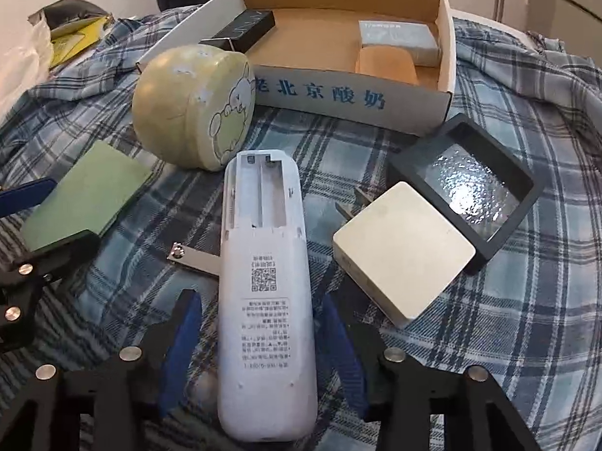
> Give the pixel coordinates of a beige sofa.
Not in view.
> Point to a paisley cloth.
Paisley cloth not visible.
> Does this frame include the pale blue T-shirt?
Nope.
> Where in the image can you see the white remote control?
(265, 303)
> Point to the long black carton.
(245, 28)
